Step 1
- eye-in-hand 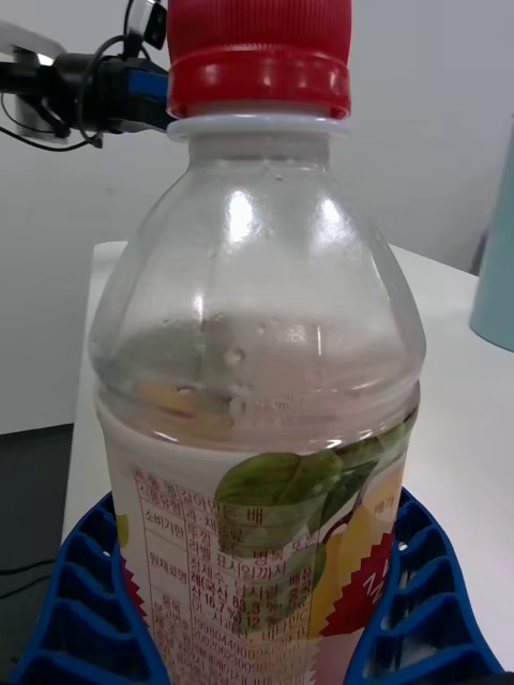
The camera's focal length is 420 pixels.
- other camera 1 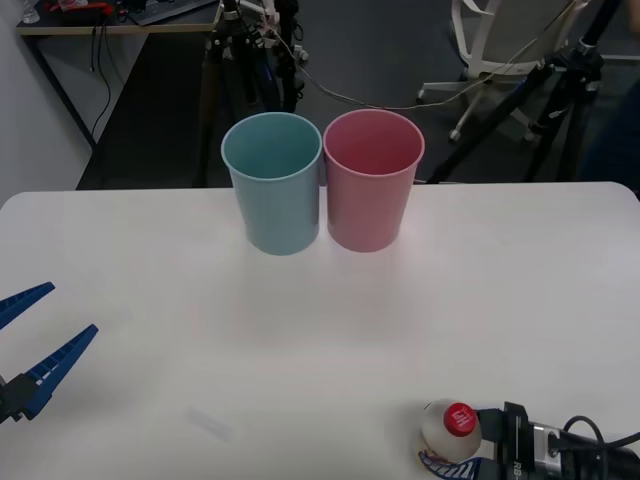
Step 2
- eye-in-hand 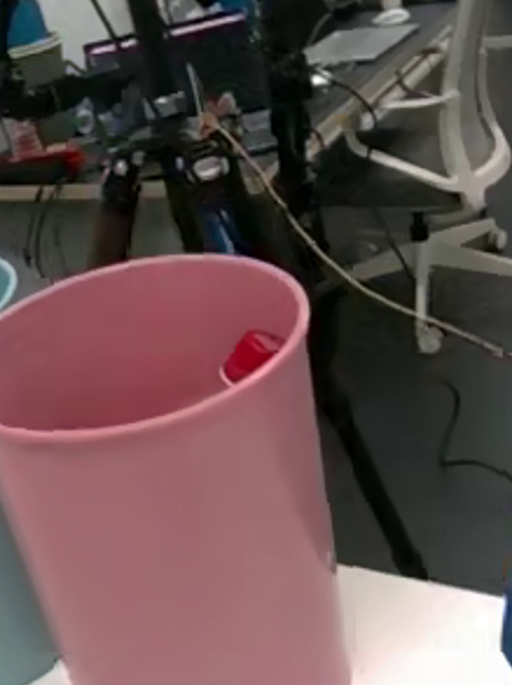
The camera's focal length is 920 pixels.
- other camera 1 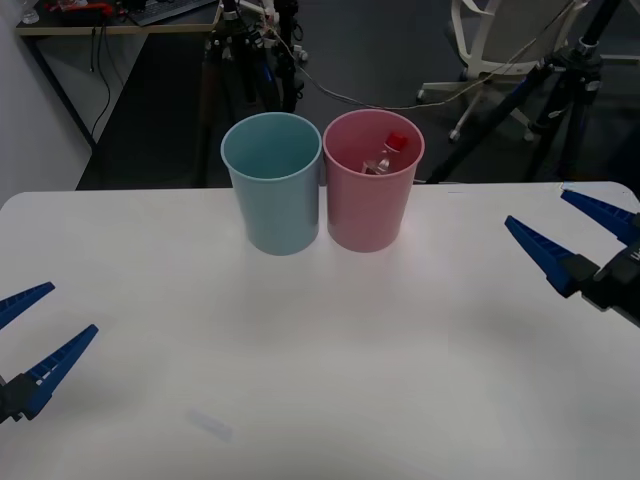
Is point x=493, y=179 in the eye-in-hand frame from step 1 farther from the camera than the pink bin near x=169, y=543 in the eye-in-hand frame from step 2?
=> yes
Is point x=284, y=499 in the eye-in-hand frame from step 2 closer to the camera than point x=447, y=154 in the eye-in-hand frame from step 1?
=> yes
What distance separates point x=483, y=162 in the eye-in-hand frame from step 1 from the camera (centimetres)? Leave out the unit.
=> 163
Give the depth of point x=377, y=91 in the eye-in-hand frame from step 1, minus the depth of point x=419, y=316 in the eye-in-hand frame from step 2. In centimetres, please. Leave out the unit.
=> -107
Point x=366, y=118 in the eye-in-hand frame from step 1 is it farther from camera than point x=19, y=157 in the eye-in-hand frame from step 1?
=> yes
